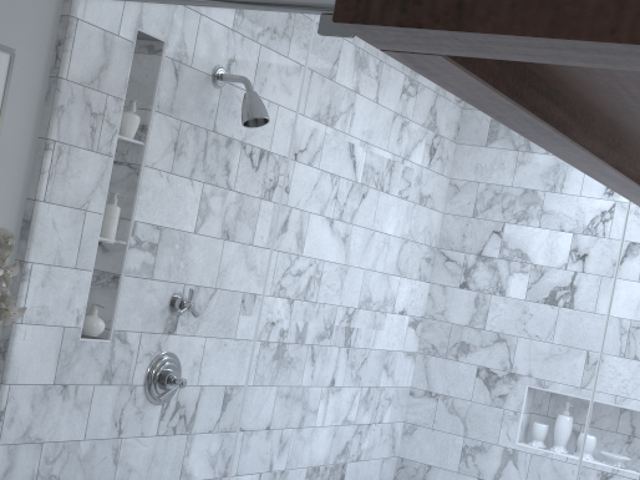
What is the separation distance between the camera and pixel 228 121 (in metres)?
6.57

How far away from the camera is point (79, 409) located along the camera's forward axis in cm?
551

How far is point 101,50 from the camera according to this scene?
6698 millimetres

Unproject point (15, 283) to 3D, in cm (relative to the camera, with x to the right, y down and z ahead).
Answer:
(-79, 12, 297)

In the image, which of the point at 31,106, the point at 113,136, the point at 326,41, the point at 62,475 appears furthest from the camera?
the point at 326,41

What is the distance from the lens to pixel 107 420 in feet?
18.0

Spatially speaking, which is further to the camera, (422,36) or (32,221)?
(32,221)

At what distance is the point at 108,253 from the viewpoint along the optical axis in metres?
6.07

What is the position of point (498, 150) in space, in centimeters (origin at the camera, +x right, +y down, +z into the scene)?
(119, -60, 731)

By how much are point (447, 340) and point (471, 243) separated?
701mm

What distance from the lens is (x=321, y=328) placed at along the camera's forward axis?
620 cm

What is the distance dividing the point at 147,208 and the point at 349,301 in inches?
48.9

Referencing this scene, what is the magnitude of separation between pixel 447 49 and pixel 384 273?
6229 millimetres

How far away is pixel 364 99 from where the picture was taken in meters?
7.05

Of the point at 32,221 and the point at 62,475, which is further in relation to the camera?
the point at 62,475

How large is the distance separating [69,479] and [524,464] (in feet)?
8.01

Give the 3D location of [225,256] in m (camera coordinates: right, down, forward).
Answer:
(-0.51, 0.09, 6.12)

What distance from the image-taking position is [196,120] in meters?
6.52

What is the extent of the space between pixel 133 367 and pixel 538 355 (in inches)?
92.1

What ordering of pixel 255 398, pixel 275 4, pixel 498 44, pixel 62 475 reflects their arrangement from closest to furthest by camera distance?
pixel 498 44 → pixel 275 4 → pixel 62 475 → pixel 255 398

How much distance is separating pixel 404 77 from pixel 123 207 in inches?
84.7

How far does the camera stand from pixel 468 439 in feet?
20.5

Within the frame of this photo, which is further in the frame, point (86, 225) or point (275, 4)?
point (86, 225)
